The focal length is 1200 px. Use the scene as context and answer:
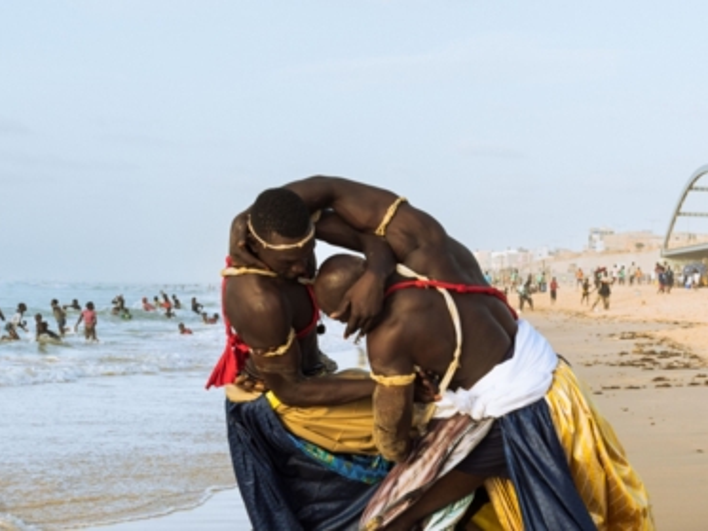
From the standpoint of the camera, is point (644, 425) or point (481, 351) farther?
point (644, 425)

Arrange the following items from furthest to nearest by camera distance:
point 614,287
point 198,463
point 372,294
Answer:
point 614,287 → point 198,463 → point 372,294

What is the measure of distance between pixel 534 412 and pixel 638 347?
15294mm

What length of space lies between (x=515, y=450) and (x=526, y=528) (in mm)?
250

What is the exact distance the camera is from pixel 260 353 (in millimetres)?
3658

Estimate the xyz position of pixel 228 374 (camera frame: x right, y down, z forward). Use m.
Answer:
(-0.42, 0.37, 4.04)

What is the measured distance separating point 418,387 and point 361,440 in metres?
0.31

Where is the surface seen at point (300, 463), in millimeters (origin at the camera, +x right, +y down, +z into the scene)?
(-181, 677, 4099)

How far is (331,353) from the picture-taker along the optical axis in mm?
20425

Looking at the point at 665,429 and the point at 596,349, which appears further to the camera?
the point at 596,349

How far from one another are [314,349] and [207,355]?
17.4 meters

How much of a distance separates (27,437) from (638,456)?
4957 millimetres

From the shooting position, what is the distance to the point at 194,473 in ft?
24.7

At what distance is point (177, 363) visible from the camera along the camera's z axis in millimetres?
19036

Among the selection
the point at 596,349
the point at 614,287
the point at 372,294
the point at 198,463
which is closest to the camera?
the point at 372,294

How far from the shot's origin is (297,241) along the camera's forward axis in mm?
3513

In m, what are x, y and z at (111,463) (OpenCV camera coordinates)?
(-1.61, 1.32, 7.98)

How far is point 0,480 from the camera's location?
741 cm

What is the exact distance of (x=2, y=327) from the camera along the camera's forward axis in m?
34.8

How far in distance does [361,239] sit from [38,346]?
22182 millimetres

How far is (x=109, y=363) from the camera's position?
62.5 ft

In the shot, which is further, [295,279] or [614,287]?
[614,287]

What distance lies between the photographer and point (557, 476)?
3673 millimetres
